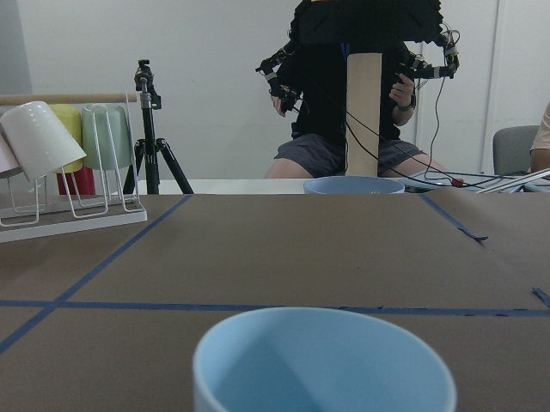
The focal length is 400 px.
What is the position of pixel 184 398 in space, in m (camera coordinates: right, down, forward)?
(-0.051, 0.106, 0.223)

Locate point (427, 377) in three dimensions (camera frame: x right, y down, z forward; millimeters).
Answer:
(56, 62, 147)

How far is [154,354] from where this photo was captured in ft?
0.864

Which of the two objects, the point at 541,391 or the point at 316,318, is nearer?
the point at 316,318

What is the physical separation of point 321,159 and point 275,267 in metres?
1.118

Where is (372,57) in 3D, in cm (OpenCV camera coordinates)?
(29.0, -45.3, 119.5)

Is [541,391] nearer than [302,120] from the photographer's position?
Yes

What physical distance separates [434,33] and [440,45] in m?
0.080

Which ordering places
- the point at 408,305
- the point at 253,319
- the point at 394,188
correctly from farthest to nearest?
1. the point at 394,188
2. the point at 408,305
3. the point at 253,319

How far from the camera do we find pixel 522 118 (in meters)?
2.442

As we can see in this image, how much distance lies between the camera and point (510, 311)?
30.5 cm

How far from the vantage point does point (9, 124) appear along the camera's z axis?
470 millimetres

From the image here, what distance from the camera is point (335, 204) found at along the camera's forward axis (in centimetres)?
62.7

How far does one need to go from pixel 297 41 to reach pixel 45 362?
1153 mm

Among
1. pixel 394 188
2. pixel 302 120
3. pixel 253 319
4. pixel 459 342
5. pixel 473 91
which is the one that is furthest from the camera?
pixel 473 91

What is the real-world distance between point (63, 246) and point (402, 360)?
43.1cm

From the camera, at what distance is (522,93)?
240.7 centimetres

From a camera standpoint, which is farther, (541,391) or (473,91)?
(473,91)

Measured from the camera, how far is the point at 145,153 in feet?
2.793

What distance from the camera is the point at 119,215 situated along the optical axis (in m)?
0.549

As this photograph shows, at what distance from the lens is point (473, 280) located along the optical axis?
35.7 cm

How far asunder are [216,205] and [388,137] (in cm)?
113.1

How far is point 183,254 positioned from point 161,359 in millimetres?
188
